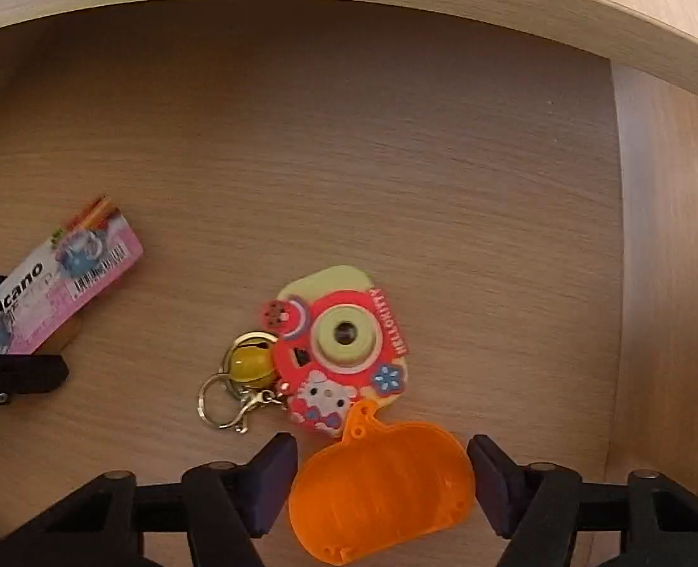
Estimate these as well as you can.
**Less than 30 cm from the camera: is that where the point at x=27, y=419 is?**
Yes

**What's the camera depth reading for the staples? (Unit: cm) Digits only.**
Not in view

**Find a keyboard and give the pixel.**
Keyboard not found

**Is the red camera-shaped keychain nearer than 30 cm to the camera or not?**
Yes

